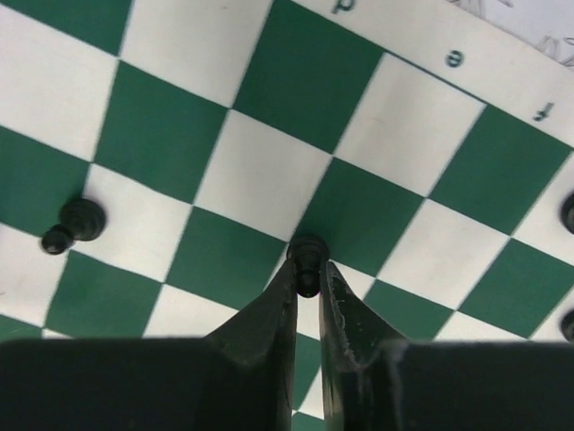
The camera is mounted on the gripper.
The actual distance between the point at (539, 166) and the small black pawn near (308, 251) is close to 9 cm.
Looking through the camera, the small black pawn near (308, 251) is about 15 cm away.
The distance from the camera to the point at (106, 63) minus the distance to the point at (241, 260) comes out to -3 cm.
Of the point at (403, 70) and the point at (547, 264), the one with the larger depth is the point at (547, 264).
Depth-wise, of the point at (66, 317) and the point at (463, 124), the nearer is the point at (463, 124).
